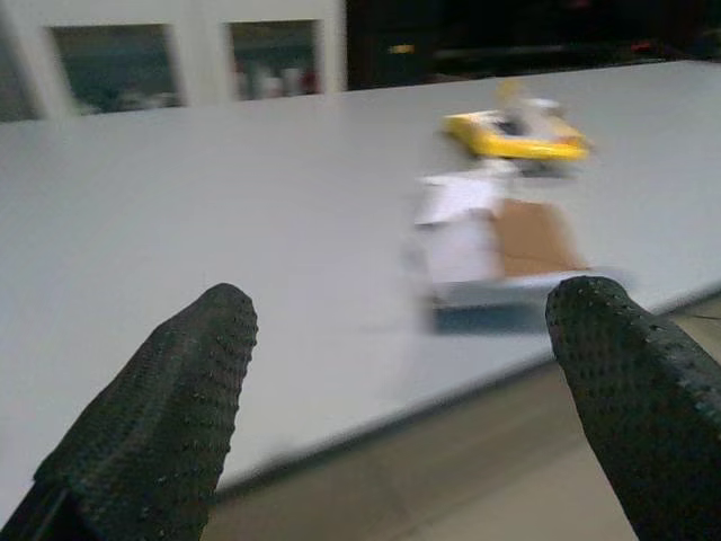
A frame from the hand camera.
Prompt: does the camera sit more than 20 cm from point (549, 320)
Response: No

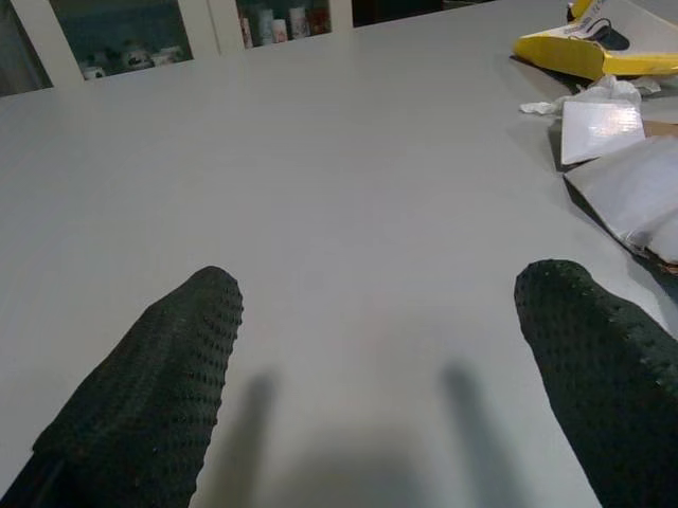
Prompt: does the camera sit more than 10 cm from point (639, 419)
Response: No

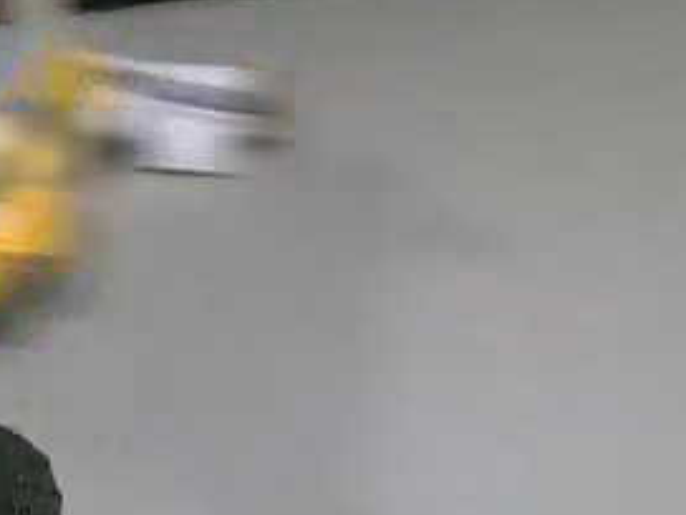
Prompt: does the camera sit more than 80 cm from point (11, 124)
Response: No

